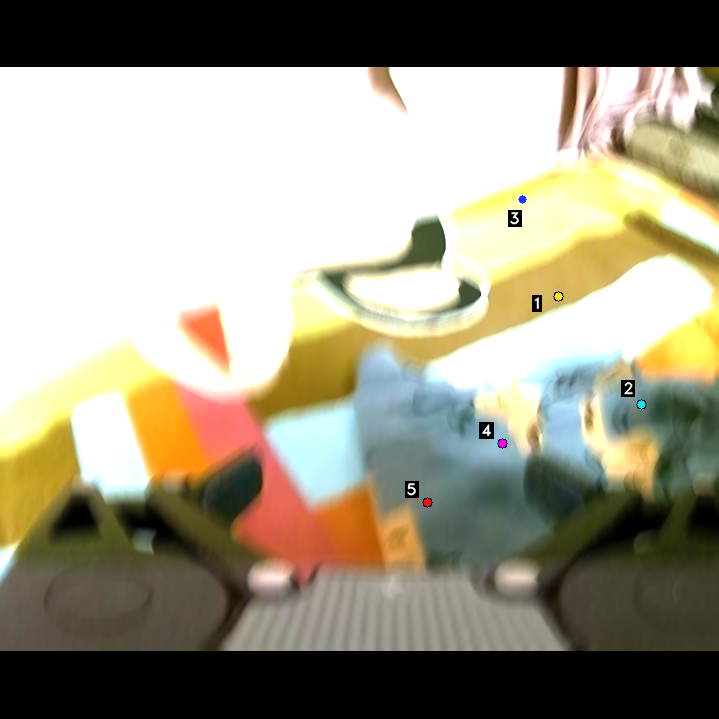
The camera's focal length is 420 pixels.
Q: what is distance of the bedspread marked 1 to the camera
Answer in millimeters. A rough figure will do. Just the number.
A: 318
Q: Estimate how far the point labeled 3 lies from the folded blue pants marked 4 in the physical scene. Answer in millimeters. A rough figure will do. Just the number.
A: 327
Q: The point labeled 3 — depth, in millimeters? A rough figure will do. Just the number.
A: 406
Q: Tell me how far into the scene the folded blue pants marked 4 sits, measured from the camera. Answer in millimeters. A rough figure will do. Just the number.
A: 179
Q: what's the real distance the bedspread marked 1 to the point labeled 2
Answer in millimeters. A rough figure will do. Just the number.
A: 151
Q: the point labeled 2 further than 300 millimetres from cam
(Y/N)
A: N
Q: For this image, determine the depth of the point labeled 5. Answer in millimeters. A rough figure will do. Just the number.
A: 167
